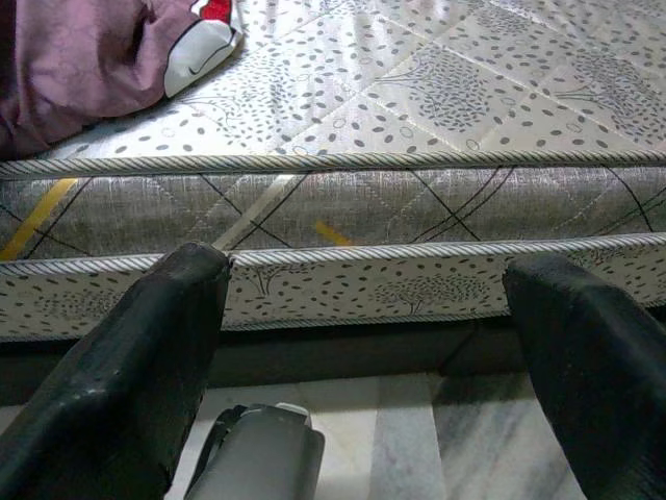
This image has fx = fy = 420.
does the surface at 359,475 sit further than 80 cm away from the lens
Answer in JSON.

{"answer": false}

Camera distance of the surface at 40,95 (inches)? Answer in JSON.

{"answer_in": 10.6}

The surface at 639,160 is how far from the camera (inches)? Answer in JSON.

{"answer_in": 12.6}

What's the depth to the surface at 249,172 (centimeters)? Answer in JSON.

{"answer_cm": 29.5}

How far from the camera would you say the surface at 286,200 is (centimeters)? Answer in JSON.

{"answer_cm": 30.0}

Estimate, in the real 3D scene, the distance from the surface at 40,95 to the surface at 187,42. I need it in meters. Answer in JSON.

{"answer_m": 0.109}

